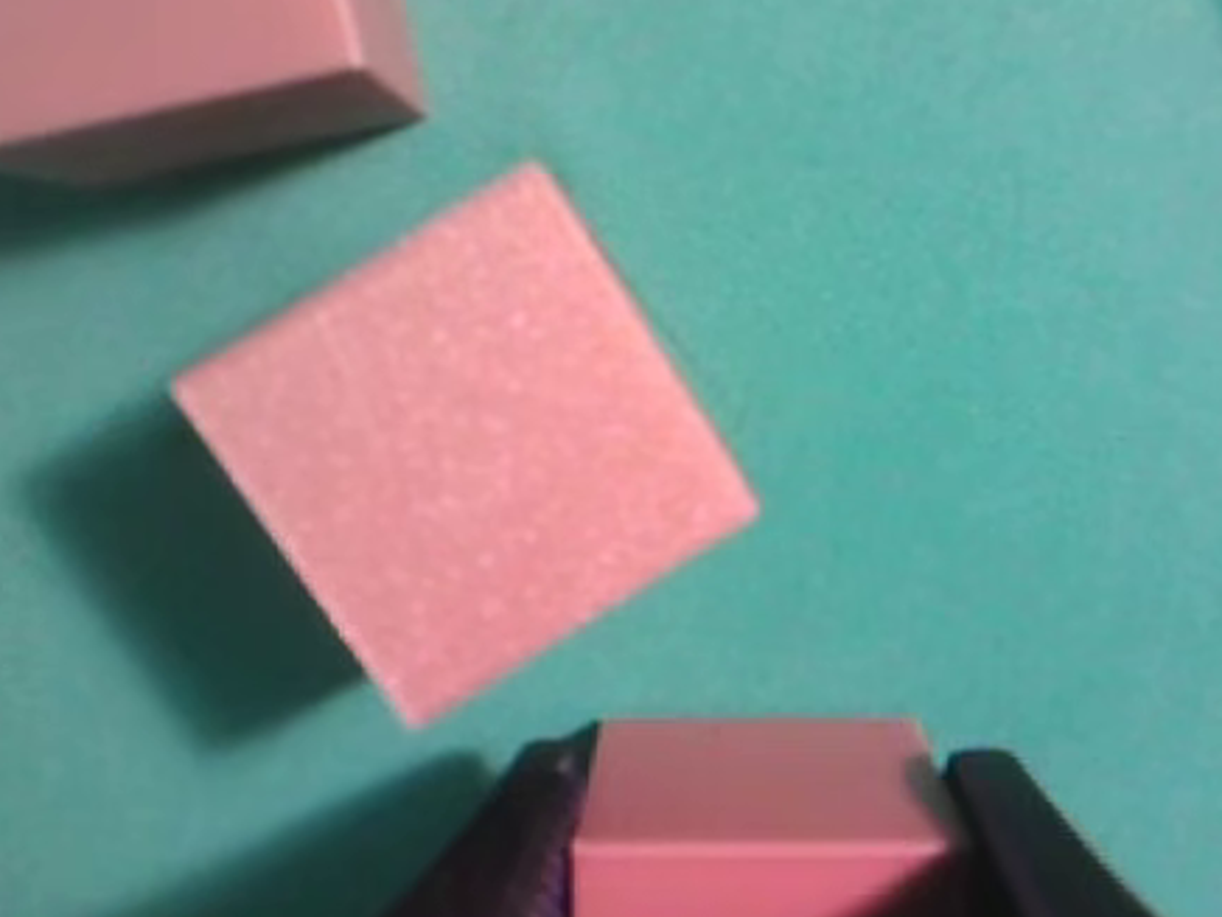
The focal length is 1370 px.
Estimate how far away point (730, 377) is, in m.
0.128
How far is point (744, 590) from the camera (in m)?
0.130
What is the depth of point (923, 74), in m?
0.126
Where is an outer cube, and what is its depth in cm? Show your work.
Pixel: (463, 433)
Edges: (288, 560), (649, 333)
Apparent size = sqrt((649 - 288)^2 + (560 - 333)^2) = 426 px
Real size ≈ 3.0 cm
Depth = focal length * real size / apparent size = 1370 * 3.0 / 426 = 9.6 cm
